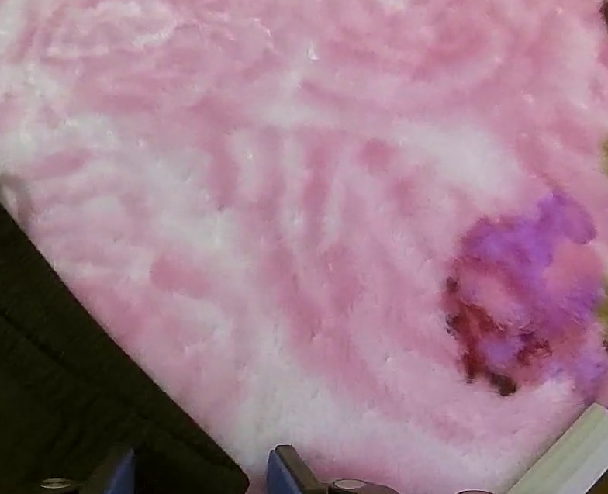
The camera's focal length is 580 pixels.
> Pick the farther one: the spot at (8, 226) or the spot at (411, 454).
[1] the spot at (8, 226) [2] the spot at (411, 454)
1
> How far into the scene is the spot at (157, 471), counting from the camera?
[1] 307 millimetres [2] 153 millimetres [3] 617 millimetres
2
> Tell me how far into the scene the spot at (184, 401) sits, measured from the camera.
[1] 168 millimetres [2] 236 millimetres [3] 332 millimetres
1
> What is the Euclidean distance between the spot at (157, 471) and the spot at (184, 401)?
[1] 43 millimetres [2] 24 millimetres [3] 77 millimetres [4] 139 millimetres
2
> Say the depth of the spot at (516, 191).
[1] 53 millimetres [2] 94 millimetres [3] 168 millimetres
3
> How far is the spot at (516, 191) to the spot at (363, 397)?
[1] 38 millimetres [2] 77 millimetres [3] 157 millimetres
2
